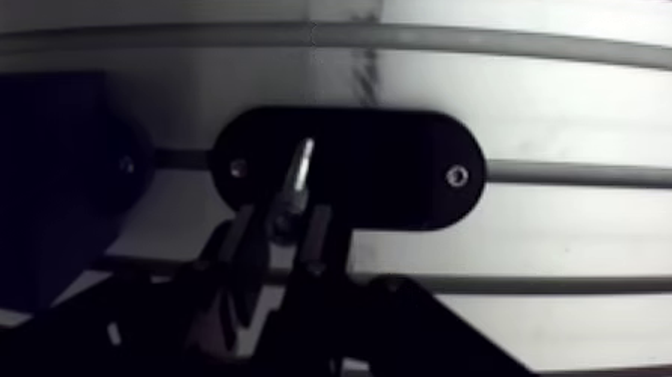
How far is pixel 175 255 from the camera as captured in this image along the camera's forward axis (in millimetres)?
244

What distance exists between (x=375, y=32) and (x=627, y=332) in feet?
0.57

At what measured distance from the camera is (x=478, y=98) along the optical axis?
0.21 meters

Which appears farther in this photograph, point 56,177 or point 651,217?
point 651,217

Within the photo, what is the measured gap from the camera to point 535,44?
0.21 meters

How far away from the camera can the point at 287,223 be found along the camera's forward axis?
177 mm

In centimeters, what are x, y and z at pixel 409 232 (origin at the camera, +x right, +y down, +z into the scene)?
(2.9, 1.8, 23.0)

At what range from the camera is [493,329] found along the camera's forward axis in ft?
0.79

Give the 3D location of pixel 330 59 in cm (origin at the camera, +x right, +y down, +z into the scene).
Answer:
(-0.2, -4.8, 21.2)

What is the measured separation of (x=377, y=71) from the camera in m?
0.21

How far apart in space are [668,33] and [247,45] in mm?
166

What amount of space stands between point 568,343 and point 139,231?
197 mm

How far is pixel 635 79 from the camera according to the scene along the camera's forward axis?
0.20 metres

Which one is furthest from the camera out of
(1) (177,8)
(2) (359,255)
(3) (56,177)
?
(2) (359,255)

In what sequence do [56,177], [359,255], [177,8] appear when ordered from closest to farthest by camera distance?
[56,177], [177,8], [359,255]

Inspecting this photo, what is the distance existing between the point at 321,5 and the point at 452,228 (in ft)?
0.33

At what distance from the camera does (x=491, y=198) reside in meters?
0.22

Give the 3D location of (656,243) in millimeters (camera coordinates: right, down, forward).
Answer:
(137, 25, 221)

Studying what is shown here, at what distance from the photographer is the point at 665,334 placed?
0.23 meters

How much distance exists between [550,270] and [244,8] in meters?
0.16

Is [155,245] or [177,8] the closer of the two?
[177,8]

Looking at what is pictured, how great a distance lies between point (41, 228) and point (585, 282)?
220mm

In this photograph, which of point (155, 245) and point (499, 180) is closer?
point (499, 180)
